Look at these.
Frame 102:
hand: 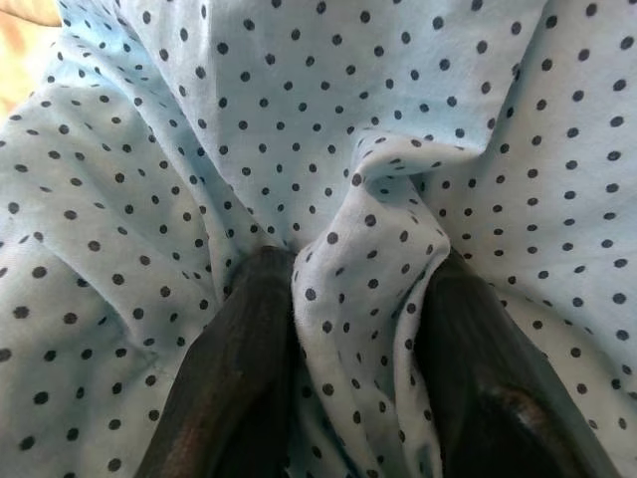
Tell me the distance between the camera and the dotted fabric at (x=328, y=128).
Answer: 8.5 cm
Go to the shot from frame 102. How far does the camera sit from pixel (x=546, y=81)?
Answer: 7.6 cm
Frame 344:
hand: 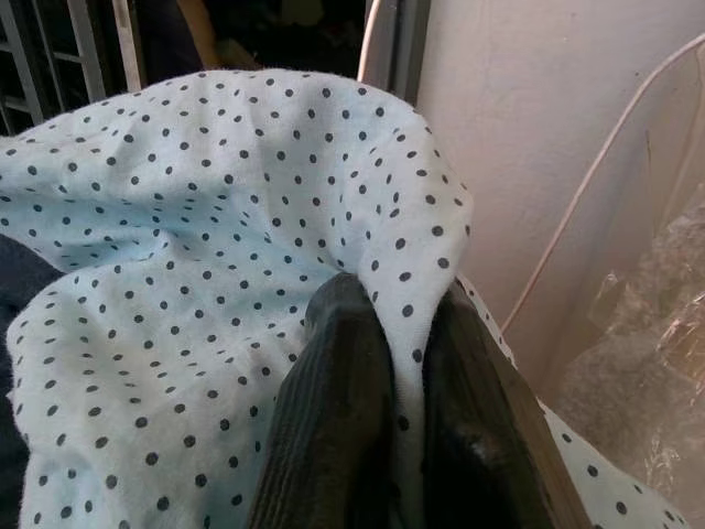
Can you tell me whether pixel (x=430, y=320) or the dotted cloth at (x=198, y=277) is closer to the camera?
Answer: pixel (x=430, y=320)
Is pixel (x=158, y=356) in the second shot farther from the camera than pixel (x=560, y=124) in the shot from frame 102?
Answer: yes
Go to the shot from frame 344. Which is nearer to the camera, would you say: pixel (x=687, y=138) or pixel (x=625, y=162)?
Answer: pixel (x=687, y=138)
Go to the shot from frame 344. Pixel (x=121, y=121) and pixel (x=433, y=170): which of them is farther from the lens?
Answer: pixel (x=121, y=121)
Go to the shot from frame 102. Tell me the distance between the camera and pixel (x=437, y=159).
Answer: 7.7 cm
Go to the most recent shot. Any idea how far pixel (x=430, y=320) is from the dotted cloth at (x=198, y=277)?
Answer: 7.1 cm
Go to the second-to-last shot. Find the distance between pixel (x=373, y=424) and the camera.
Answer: 7.4 cm
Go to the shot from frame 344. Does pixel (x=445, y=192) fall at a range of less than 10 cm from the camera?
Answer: yes
